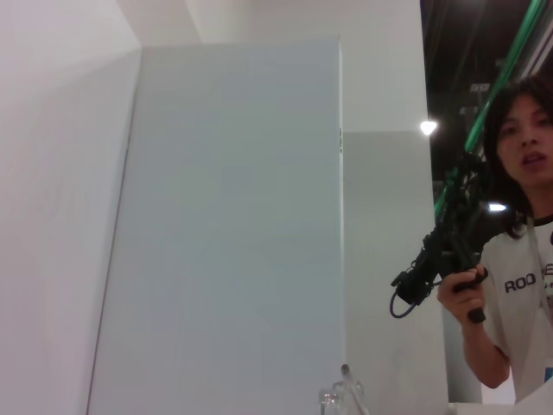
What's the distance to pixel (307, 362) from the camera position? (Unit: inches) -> Maybe 31 in.
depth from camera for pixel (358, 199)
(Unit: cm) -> About 198 cm from the camera.
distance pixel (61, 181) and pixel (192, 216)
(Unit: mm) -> 227 mm
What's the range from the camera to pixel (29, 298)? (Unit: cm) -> Close to 67 cm.
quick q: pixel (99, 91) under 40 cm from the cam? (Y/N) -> N
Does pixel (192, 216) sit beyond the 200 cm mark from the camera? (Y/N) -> N
